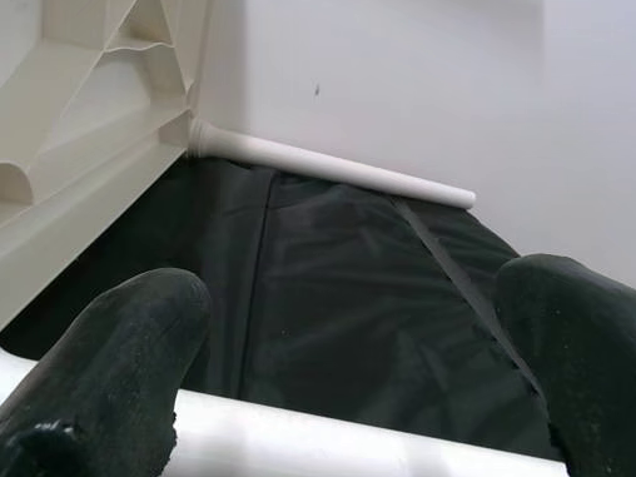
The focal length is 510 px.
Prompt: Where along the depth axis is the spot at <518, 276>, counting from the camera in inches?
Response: As far as I can tell, the spot at <518, 276> is 4 inches from the camera.

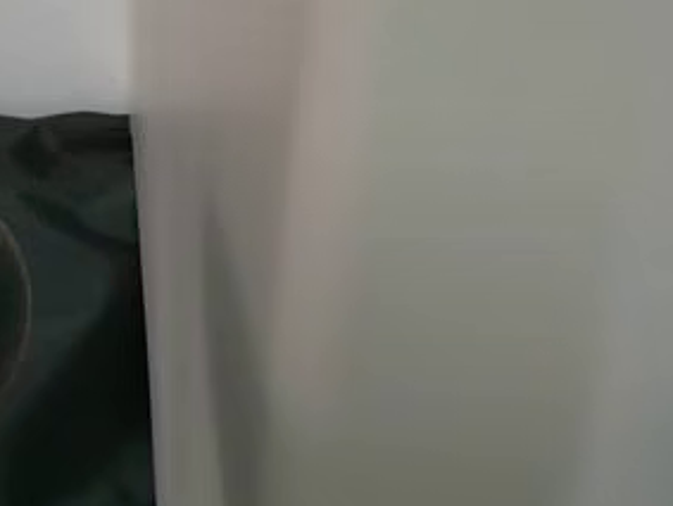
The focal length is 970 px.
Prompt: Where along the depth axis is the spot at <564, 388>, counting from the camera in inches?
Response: As far as I can tell, the spot at <564, 388> is 3 inches from the camera.

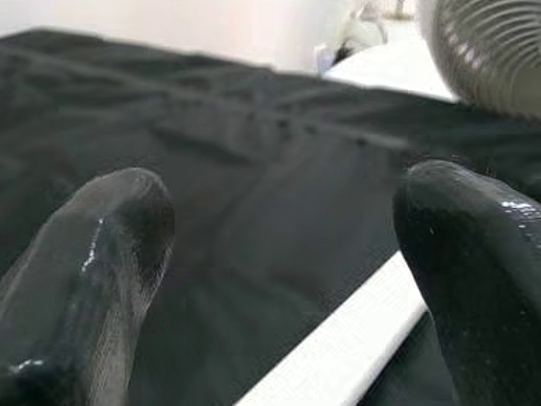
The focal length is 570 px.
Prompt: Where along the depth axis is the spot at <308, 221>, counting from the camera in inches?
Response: As far as I can tell, the spot at <308, 221> is 11 inches from the camera.

